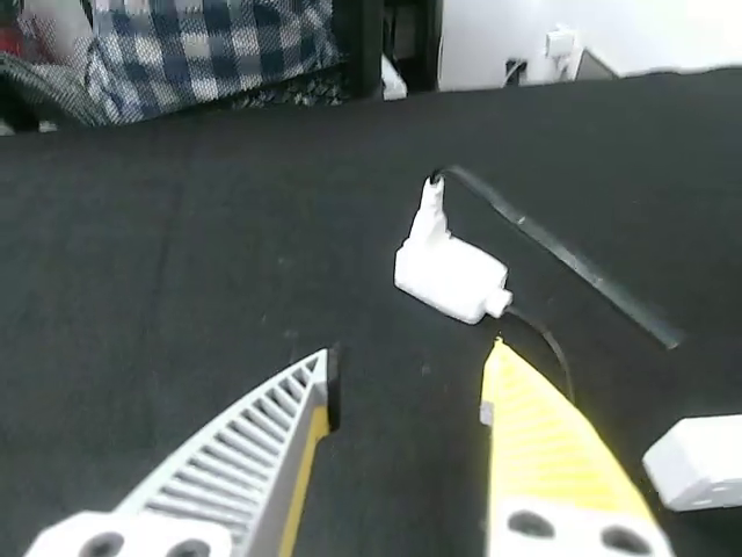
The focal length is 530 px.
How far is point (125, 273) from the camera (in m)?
0.283
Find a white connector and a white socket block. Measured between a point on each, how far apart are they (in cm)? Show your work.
White connector: at (442, 269), depth ~ 24.6 cm
White socket block: at (693, 464), depth ~ 16.8 cm
Difference in the image plane ~ 9.2 cm
Depth difference = 24.6 - 16.8 = 7.8 cm
Straight-line distance = sqrt(difference in the image plane**2 + depth difference**2) = sqrt(9.2**2 + 7.8**2) = 12.1 cm
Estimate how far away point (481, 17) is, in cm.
146.3
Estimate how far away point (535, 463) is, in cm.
9.0
